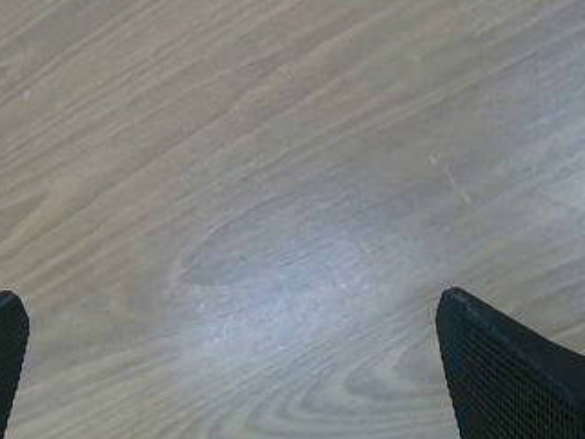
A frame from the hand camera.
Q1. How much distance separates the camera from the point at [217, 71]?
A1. 31.1 cm.

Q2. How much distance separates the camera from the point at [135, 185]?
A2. 32.4 cm.

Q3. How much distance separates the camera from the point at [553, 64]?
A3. 25.7 cm.

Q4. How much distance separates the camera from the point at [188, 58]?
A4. 31.7 cm.

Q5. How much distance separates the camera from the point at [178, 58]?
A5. 31.9 cm.

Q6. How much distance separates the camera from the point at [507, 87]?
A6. 26.3 cm.

